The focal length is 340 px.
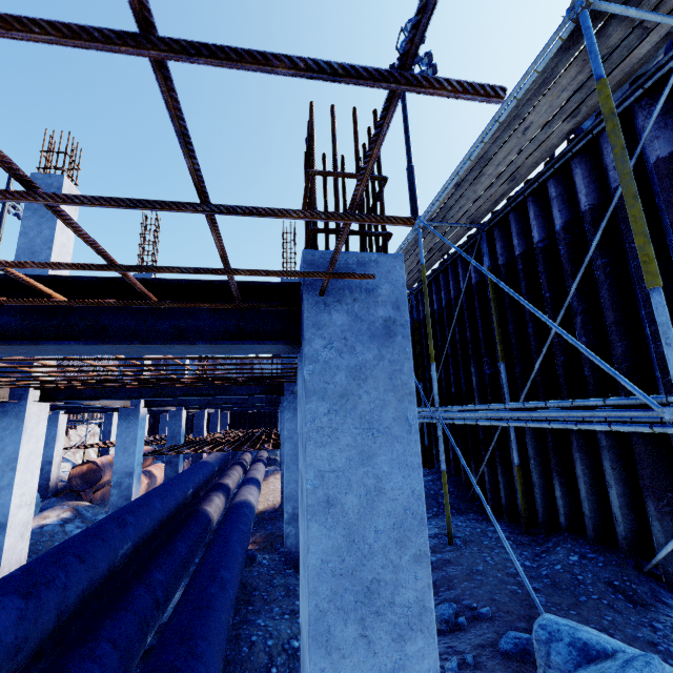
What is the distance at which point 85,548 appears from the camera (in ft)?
11.6

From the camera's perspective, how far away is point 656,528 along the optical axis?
13.5ft

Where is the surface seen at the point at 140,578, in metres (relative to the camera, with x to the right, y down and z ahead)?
(-2.42, 2.99, 4.14)

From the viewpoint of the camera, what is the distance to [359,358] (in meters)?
1.83

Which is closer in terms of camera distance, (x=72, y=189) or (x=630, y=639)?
(x=630, y=639)

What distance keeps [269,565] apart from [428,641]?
532 centimetres

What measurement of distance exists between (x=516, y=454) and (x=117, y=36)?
7438mm

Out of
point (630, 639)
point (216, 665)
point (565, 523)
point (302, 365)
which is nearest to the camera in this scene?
point (302, 365)

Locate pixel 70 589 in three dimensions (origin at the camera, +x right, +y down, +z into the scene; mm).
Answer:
(-2418, 2303, 3064)

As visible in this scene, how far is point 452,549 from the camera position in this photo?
5637 millimetres

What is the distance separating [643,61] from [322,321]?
538cm

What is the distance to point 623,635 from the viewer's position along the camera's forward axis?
334 centimetres

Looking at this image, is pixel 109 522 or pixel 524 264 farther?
pixel 524 264

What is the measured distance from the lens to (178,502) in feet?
20.9

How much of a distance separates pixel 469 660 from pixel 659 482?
124 inches

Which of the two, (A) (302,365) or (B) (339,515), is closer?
(B) (339,515)

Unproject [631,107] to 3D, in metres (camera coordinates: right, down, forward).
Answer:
(3.98, -3.08, 4.54)

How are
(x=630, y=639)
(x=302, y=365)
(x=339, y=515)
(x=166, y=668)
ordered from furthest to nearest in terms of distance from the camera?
(x=630, y=639)
(x=166, y=668)
(x=302, y=365)
(x=339, y=515)

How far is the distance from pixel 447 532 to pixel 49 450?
16.4 metres

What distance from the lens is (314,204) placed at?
207 cm

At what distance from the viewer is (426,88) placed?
638mm

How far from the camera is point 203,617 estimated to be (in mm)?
3324

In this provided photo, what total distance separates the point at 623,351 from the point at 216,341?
5.27 meters
